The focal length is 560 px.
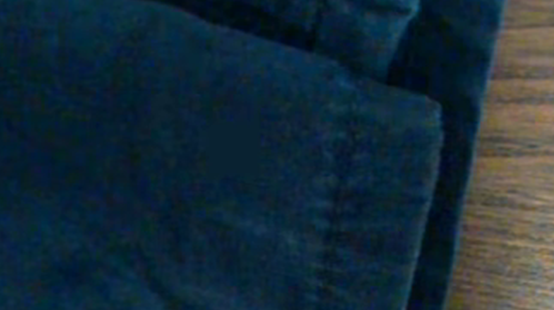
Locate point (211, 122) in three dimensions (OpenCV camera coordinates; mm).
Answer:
(-10, -5, 86)

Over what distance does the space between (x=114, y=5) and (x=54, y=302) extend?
5.5cm

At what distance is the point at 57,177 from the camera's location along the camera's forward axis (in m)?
0.098

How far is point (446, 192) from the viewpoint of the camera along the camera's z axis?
0.079 metres

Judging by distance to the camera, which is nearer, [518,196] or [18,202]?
[518,196]

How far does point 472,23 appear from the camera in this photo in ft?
0.253

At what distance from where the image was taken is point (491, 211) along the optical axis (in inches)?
3.13

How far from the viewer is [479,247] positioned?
80 millimetres

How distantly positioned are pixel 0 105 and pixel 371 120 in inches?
2.61

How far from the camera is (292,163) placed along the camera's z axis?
0.269 feet

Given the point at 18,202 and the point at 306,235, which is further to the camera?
the point at 18,202

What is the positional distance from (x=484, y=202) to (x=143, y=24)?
5.8 centimetres

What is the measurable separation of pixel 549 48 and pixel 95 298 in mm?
83

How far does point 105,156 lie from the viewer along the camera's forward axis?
0.308 feet

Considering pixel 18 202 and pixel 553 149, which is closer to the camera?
pixel 553 149

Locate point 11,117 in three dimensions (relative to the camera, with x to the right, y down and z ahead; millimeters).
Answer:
(-48, -7, 99)

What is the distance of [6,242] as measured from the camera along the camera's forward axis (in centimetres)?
10.4

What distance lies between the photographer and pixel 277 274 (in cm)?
8.4

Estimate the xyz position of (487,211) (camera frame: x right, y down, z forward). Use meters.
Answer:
(0.030, 0.008, 0.080)

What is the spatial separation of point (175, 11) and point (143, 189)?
1.14 inches
